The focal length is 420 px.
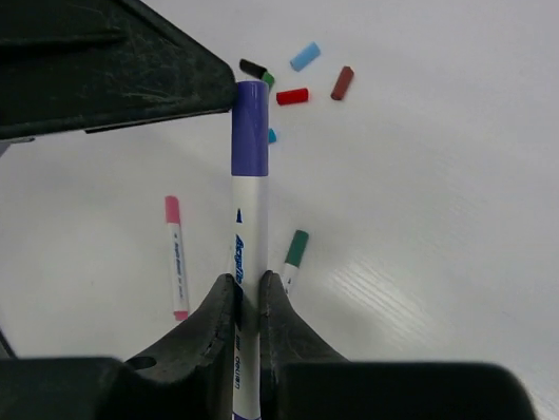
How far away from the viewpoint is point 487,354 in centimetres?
28.0

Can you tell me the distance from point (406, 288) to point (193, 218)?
0.202 meters

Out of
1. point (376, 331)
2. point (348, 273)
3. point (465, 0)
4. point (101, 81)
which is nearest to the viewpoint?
point (101, 81)

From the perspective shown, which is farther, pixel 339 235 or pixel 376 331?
pixel 339 235

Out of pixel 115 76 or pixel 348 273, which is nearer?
pixel 115 76

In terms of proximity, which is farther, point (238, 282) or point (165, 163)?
point (165, 163)

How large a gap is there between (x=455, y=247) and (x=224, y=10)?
37.1 cm

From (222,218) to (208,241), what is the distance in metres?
0.024

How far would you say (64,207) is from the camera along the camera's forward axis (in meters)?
0.454

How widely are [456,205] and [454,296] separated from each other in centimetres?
7.1

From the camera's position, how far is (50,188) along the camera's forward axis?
1.552ft

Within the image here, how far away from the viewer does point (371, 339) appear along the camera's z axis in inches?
12.05

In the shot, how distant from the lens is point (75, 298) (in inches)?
15.90

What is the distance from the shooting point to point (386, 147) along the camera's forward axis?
0.362 metres

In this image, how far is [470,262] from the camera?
0.306m

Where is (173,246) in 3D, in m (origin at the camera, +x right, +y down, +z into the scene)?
(-0.099, 0.034, 0.385)

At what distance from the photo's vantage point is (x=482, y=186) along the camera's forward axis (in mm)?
324

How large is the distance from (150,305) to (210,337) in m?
0.310

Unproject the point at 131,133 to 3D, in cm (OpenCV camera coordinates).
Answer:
(-16.6, -8.5, 46.3)

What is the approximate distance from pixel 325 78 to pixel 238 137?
303mm

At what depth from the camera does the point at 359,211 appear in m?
0.347

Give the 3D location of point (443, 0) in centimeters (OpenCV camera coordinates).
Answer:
(15.3, -19.5, 40.0)

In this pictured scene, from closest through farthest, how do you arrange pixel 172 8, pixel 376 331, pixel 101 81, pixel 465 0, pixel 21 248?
1. pixel 101 81
2. pixel 376 331
3. pixel 465 0
4. pixel 21 248
5. pixel 172 8
